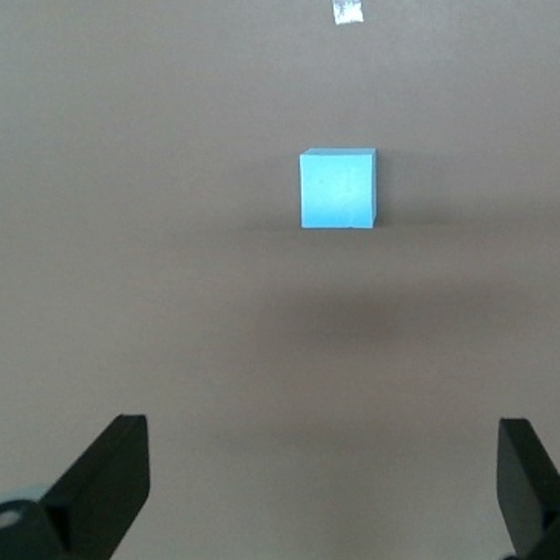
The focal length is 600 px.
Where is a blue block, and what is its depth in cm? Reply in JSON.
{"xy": [335, 175], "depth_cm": 47.9}
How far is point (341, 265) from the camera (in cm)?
56.4
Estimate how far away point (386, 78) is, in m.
0.524
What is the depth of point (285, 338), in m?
0.583
